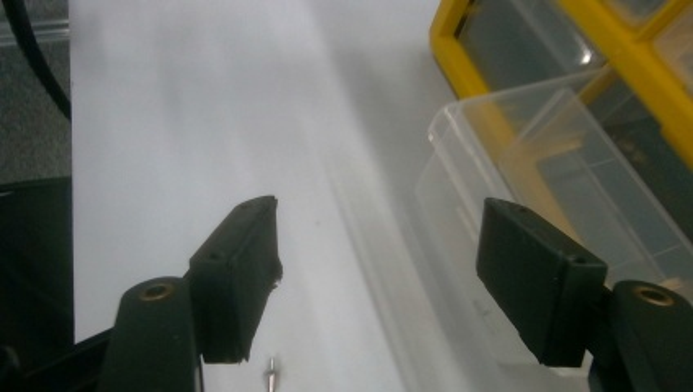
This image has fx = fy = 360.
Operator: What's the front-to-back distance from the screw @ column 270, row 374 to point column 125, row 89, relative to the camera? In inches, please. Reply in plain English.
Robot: Estimated 2.7 inches.
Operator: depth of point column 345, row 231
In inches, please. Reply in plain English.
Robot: 9.3 inches.
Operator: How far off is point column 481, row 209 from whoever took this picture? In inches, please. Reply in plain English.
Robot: Maybe 5.8 inches.
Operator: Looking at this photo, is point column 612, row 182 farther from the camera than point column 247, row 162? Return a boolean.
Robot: false
